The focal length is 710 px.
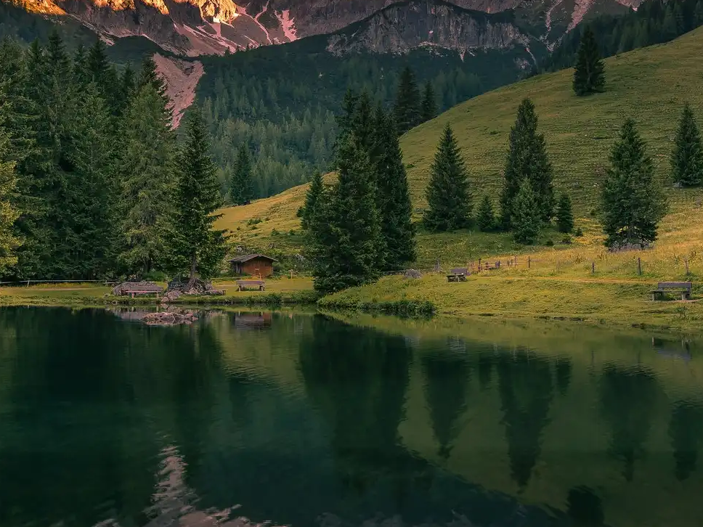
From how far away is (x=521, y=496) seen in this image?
17740 mm

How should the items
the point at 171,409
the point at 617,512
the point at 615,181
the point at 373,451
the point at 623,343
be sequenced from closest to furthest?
the point at 617,512
the point at 373,451
the point at 171,409
the point at 623,343
the point at 615,181

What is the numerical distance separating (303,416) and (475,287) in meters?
40.9

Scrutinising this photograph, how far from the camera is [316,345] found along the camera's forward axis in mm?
44497

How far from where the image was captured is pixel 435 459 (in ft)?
68.5

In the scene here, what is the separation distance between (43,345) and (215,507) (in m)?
30.5

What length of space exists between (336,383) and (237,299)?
1641 inches

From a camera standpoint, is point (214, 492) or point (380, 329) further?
point (380, 329)

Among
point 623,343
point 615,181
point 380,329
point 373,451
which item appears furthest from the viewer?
point 615,181

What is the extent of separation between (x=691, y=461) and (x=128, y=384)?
23021mm

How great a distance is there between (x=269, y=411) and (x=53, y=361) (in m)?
16.2

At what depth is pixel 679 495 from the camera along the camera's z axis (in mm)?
17510

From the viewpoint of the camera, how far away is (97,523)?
16.0 m

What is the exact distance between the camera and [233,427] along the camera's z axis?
24.7 meters

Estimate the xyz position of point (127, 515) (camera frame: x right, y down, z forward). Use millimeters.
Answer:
(-5166, 5827, 16473)

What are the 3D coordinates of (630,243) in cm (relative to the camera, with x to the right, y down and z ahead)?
(2985, -214, 7579)

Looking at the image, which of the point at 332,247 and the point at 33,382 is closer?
the point at 33,382

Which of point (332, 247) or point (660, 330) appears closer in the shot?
point (660, 330)

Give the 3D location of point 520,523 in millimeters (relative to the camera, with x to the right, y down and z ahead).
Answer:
(3824, 5885, 16071)

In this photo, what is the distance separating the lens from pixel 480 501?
57.5 ft

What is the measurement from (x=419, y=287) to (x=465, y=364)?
31280 millimetres

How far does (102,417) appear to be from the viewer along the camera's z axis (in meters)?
25.7

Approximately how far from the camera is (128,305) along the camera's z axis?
70684 millimetres
